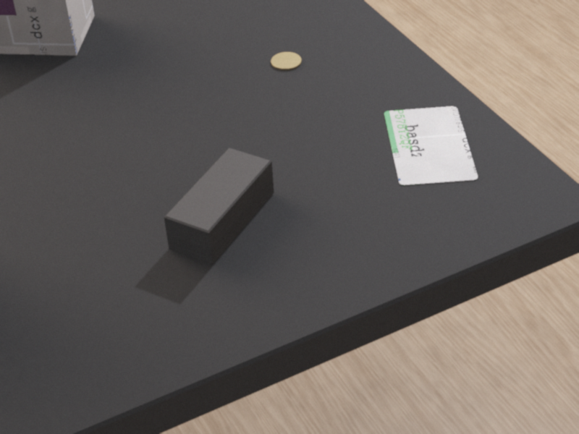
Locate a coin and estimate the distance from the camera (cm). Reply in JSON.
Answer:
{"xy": [286, 61], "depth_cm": 88.4}

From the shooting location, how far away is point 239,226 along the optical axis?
28.85 inches

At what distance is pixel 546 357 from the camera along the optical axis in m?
1.65

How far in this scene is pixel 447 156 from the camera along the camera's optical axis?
0.79m

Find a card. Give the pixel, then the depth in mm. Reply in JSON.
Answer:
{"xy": [429, 146], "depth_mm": 797}

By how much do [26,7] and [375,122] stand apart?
0.29m

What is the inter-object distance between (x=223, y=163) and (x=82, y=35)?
0.793 feet

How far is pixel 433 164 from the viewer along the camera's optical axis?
78.1 cm

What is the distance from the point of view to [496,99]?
214.3 cm

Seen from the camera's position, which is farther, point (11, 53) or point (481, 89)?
point (481, 89)

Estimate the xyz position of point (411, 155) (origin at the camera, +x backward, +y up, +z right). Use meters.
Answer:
(-0.789, 0.043, 0.086)

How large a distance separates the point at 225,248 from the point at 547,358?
1035mm

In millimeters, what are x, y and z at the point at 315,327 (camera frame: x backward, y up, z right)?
(-671, -66, 15)

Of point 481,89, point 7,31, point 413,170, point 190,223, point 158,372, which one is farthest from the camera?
point 481,89

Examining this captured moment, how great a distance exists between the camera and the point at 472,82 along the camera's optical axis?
2188 mm

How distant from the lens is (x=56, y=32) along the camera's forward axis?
2.931 feet

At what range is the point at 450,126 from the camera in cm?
81.3

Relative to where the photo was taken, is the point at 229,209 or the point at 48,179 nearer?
the point at 229,209

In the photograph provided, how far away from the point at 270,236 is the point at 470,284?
13.2cm
